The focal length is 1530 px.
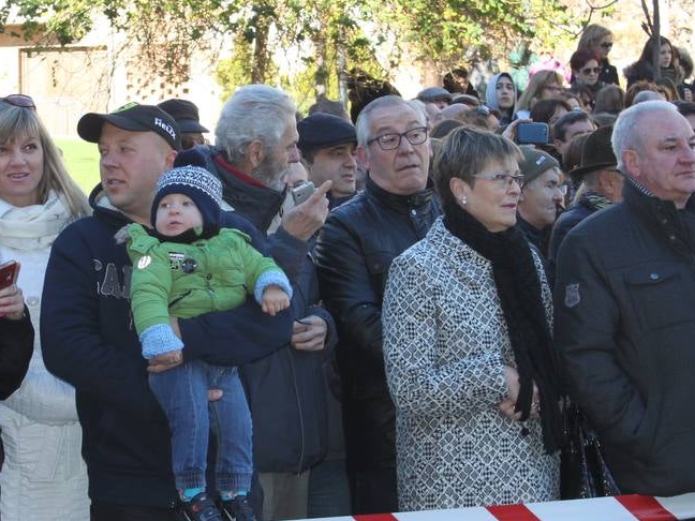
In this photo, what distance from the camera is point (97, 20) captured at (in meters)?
30.1

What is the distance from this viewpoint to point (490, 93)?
12.7 meters

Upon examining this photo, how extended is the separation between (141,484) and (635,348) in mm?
1619

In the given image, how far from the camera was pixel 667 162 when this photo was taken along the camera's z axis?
5.09m

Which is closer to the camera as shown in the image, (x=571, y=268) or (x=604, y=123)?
(x=571, y=268)

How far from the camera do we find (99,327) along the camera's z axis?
15.3ft

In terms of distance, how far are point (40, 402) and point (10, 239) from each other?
579 mm

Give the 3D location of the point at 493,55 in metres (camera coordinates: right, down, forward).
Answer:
(2.04, -2.88, 21.63)

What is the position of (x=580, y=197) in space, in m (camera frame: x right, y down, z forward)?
(0.95, -0.26, 6.35)

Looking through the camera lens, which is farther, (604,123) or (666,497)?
(604,123)

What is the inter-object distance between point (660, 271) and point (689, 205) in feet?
1.07

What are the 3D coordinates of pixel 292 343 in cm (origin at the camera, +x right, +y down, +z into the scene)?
(-18, 27, 503)

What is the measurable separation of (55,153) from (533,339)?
71.2 inches

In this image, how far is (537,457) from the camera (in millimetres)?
5036

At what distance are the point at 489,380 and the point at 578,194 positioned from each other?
1.90m

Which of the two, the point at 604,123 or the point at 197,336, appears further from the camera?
the point at 604,123

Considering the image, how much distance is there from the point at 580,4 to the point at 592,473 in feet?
67.0

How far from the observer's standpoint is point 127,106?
517 centimetres

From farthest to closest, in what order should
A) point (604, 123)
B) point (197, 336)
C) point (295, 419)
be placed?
1. point (604, 123)
2. point (295, 419)
3. point (197, 336)

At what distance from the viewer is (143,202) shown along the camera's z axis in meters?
4.85

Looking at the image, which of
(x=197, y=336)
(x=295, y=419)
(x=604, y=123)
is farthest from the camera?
(x=604, y=123)

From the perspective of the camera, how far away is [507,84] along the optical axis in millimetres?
12696

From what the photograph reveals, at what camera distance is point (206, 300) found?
14.7 feet
